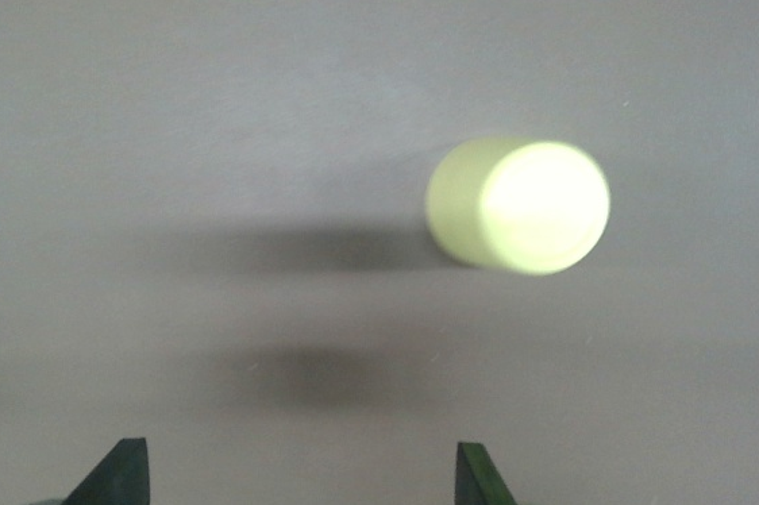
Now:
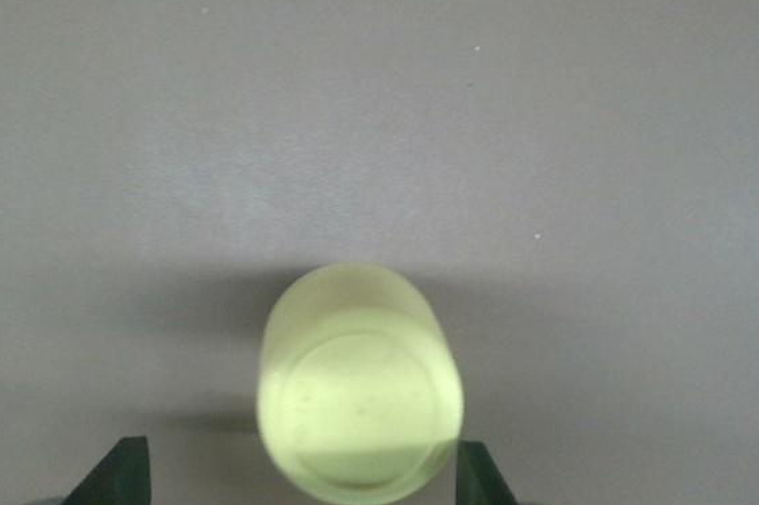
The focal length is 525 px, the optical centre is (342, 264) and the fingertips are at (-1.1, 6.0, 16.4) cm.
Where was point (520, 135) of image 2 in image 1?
[611, 26]
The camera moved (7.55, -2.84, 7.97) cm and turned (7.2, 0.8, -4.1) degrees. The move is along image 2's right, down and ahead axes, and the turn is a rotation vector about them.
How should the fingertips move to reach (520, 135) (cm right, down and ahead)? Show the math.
Same point in image 1: (611, 26)
Lens distortion: small
Corrected for the turn = (611, 26) rotated by (-7.2, -0.8, 4.1) degrees = (603, 121)
Disparity in x = 603 - 520 = 83 px
Pixels from centre = 603 - 342 = 261 px
Depth = (focal length × move right - pixels from centre × move ahead) / disparity = (525 × 7.55 - 261 × 7.97) / 83 = (3963.75 - 2080.17) / 83 = 1883.58 / 83 = 22.7 cm
Right of the camera = (x - centre x) × depth / focal length = (520 - 342) × 22.7 / 525 = 7.7 cm
Down from the camera = (y - centre y) × depth / focal length = (135 - 264) × 22.7 / 525 = -5.6 cm
From the fingertips = (right, down, depth) - fingertips = (7.7, -5.6, 22.7) - (-1.1, 6.0, 16.4) = (8.8, -11.6, 6.3) cm
Would the fingertips close on that exact spot? no
